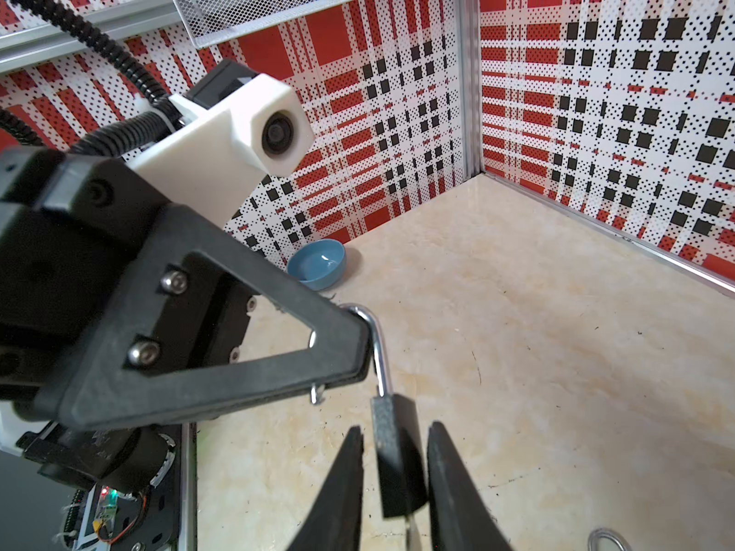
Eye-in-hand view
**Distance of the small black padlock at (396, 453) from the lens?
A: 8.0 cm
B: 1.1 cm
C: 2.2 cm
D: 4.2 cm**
A

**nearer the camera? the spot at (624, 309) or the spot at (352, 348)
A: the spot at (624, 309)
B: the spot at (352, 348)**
B

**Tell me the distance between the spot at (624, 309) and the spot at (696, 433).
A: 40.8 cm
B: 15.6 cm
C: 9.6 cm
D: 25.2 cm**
B

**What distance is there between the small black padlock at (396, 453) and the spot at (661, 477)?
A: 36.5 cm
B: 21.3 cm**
A

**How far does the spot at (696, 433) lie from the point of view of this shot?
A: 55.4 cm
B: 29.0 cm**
B

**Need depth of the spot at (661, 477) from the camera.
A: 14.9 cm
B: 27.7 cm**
B

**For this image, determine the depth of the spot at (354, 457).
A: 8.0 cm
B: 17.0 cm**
A

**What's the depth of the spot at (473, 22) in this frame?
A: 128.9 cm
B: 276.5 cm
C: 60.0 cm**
C

